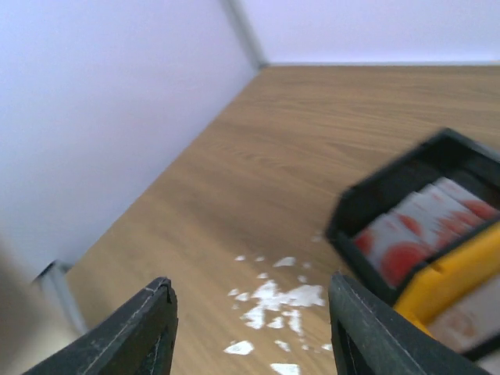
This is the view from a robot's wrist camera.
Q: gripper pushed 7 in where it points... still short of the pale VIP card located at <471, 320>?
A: no
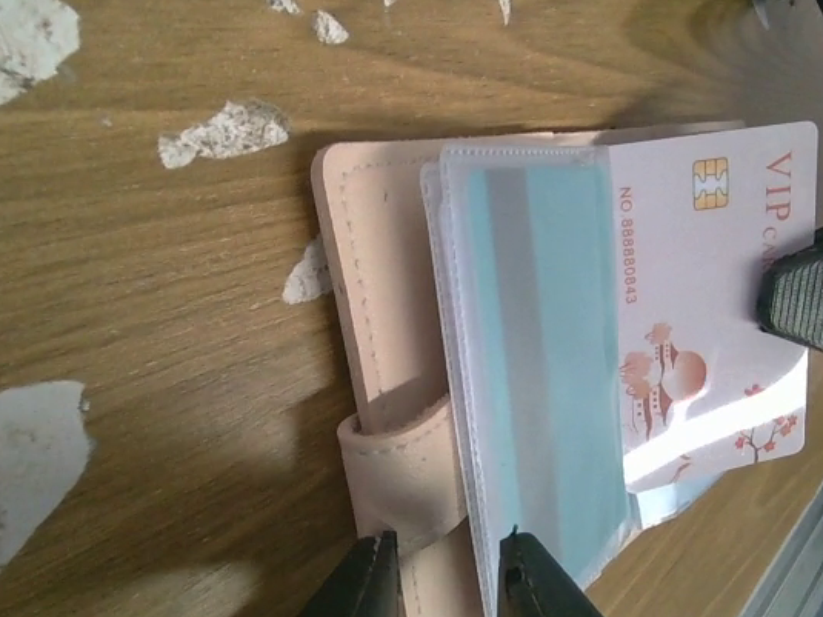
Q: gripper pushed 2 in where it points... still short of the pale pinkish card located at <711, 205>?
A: yes
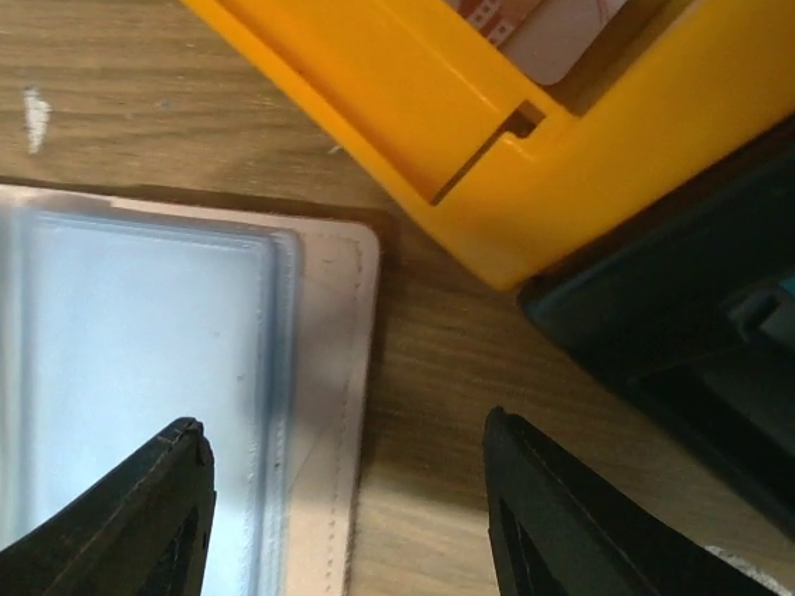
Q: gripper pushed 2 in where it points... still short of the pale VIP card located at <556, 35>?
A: no
